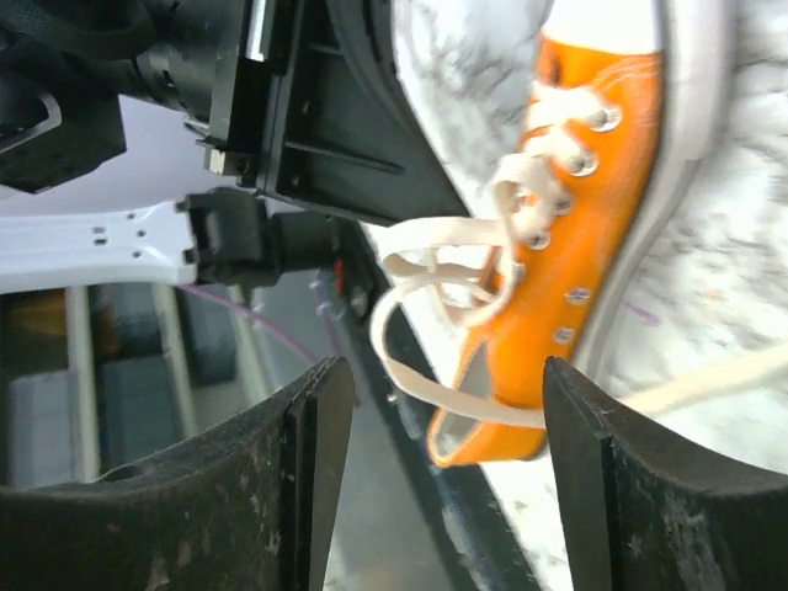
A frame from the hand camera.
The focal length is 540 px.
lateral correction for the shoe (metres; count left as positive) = -0.06
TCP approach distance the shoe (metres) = 0.09
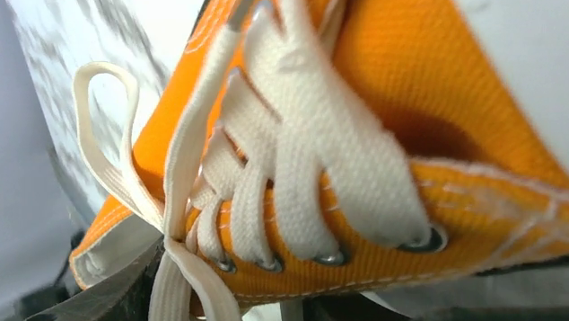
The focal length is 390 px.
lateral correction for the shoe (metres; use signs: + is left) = -0.03
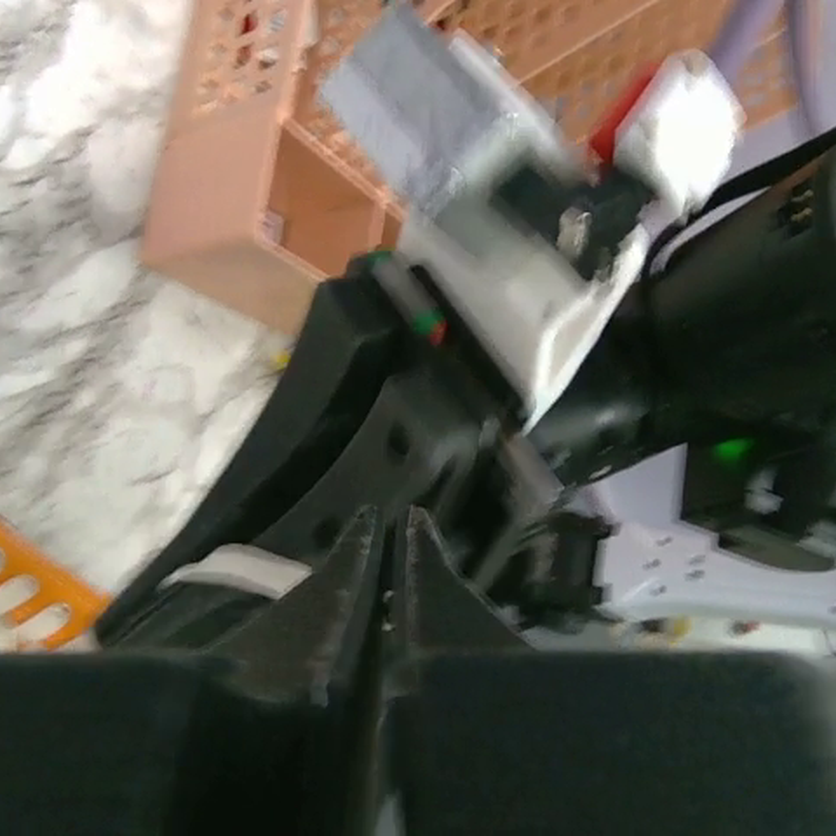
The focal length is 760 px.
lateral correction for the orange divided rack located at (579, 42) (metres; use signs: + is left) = -0.11
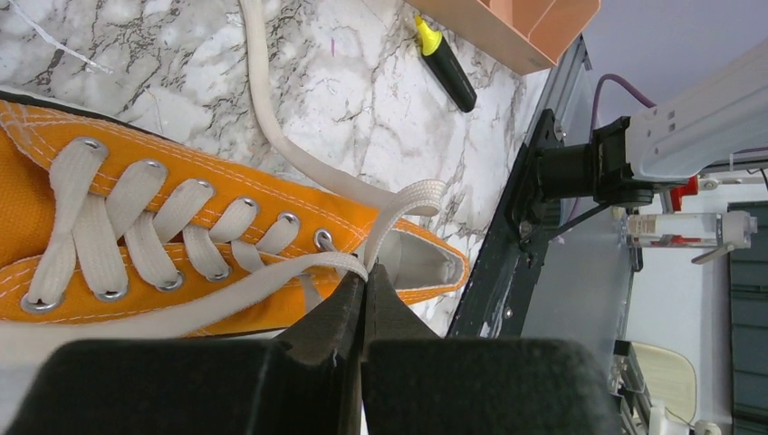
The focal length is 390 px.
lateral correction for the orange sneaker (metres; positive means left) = +0.07
